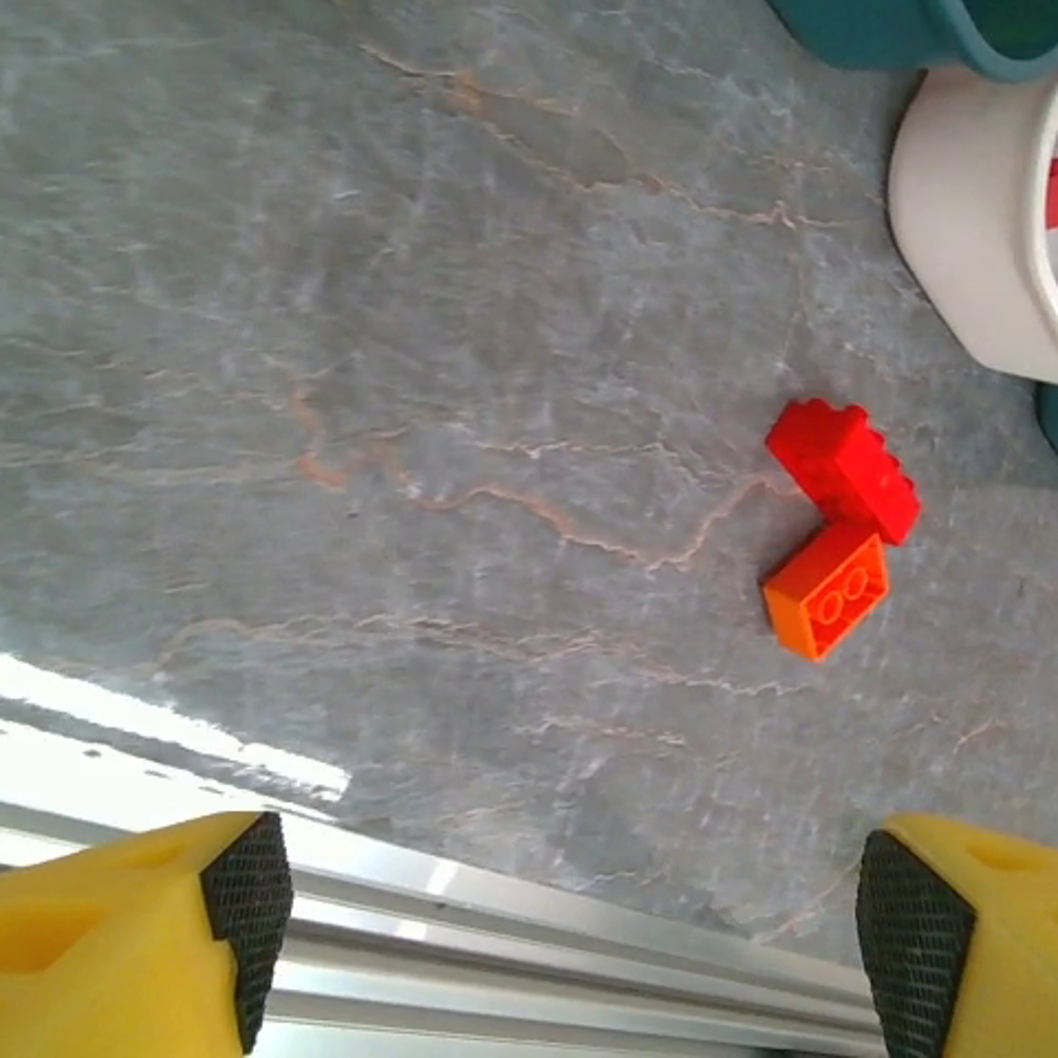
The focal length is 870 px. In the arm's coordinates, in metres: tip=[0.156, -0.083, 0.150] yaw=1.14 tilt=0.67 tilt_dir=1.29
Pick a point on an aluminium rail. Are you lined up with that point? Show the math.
Aluminium rail: pixel (1, 783)
Spot straight below the gripper: (194, 514)
Offset right in the picture ≈ -0.052 m
Offset up in the picture ≈ -0.052 m
Picture right, in the arm's axes = (cos(yaw), sin(yaw)) = (cos(1.14), sin(1.14)) = (0.418, 0.909)
Picture up, in the arm's axes = (-sin(yaw), cos(yaw)) = (-0.909, 0.418)
Move = offset right × picture right + offset up × picture up = -0.052 × (0.418, 0.909) + (-0.052) × (-0.909, 0.418) = (0.026, -0.069) m
New position = tip + move = (0.156, -0.083) + (0.026, -0.069) = (0.182, -0.152) m
Distance to move = √(0.026² + (-0.069)²) = 0.074 m
Lined up (within 0.02 m)? 0.074 ≥ 0.02, so no
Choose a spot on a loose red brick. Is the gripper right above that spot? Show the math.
Loose red brick: pixel (843, 463)
Spot straight below the gripper: (194, 514)
Offset right in the picture ≈ 0.203 m
Offset up in the picture ≈ -0.020 m (measured in the arm's xy plane; from this camera angle, the point appears above the landing spot)
Picture right, in the arm's axes = (cos(yaw), sin(yaw)) = (cos(1.14), sin(1.14)) = (0.418, 0.909)
Picture up, in the arm's axes = (-sin(yaw), cos(yaw)) = (-0.909, 0.418)
Move = offset right × picture right + offset up × picture up = 0.203 × (0.418, 0.909) + (-0.020) × (-0.909, 0.418) = (0.103, 0.176) m
New position = tip + move = (0.156, -0.083) + (0.103, 0.176) = (0.259, 0.093) m
Distance to move = √(0.103² + 0.176²) = 0.204 m
Lined up (within 0.02 m)? 0.204 ≥ 0.02, so no
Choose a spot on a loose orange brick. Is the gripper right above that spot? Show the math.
Loose orange brick: pixel (825, 589)
Spot straight below the gripper: (194, 514)
Offset right in the picture ≈ 0.214 m
Offset up in the picture ≈ -0.075 m
Picture right, in the arm's axes = (cos(yaw), sin(yaw)) = (cos(1.14), sin(1.14)) = (0.418, 0.909)
Picture up, in the arm's axes = (-sin(yaw), cos(yaw)) = (-0.909, 0.418)
Move = offset right × picture right + offset up × picture up = 0.214 × (0.418, 0.909) + (-0.075) × (-0.909, 0.418) = (0.158, 0.163) m
New position = tip + move = (0.156, -0.083) + (0.158, 0.163) = (0.314, 0.080) m
Distance to move = √(0.158² + 0.163²) = 0.227 m
Lined up (within 0.02 m)? 0.227 ≥ 0.02, so no
